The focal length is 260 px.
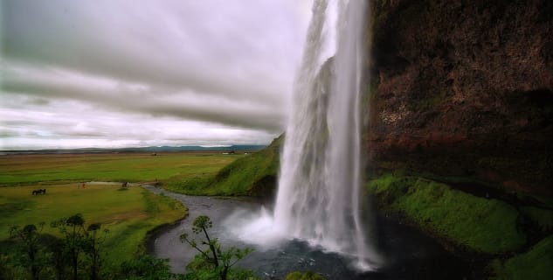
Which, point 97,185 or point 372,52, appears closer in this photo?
point 372,52

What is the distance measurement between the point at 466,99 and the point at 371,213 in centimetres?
1544

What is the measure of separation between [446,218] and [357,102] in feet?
43.9

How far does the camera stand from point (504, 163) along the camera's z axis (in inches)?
829

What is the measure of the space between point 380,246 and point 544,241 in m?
9.50

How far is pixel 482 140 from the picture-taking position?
2102cm

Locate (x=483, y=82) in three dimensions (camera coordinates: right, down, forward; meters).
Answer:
(14.79, -4.09, 18.75)

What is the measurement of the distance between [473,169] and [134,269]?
27958mm

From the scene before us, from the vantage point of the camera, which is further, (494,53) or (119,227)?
(119,227)

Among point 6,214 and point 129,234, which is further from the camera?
point 6,214

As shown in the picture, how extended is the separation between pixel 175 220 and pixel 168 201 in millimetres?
10291

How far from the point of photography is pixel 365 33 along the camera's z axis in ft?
86.4

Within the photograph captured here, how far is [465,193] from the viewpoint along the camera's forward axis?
967 inches

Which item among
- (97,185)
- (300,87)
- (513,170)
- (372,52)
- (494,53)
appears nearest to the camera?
(494,53)

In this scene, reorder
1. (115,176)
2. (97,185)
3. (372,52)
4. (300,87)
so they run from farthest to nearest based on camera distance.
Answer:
1. (115,176)
2. (97,185)
3. (300,87)
4. (372,52)

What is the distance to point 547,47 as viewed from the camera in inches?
561

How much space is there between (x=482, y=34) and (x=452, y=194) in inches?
587

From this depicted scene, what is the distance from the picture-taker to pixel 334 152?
28.4 meters

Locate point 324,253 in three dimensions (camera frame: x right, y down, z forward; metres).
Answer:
(3.47, 8.18, 18.97)

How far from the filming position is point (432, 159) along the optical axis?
27.9 metres

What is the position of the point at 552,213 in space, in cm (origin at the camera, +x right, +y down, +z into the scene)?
(1926, 509, 1831)

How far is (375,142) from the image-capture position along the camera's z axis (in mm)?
32531

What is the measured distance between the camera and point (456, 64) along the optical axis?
68.5 feet
